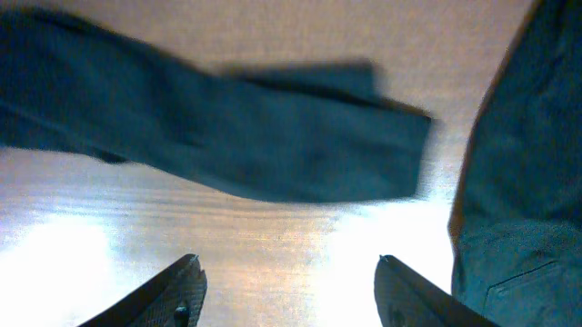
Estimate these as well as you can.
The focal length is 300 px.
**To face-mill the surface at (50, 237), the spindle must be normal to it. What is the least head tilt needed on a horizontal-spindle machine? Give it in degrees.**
90 deg

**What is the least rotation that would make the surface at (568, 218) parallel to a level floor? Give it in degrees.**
5 deg

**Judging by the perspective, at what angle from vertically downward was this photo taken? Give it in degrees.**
13 deg

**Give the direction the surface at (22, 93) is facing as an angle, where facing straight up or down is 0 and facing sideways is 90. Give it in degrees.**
9 deg

